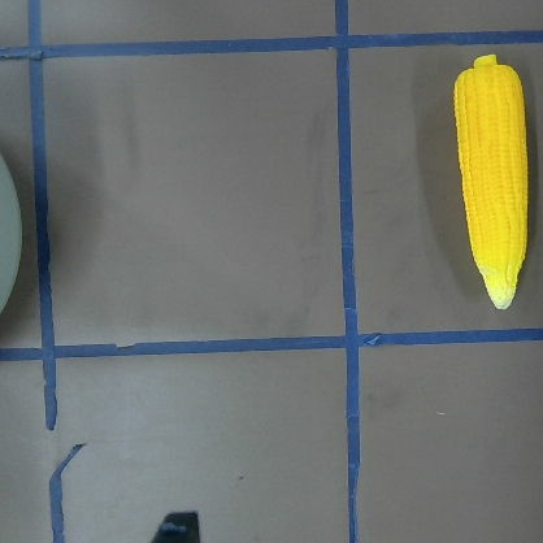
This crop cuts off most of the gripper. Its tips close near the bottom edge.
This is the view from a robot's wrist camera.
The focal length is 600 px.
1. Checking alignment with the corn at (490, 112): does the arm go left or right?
Right.
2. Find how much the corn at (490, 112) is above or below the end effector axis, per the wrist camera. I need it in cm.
16.8cm up.
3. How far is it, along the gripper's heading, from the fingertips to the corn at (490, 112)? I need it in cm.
29.6cm.
